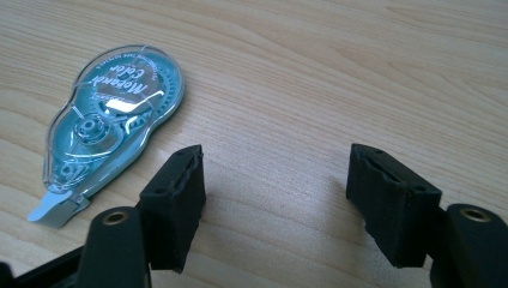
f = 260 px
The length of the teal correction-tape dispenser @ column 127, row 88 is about 83 millimeters.
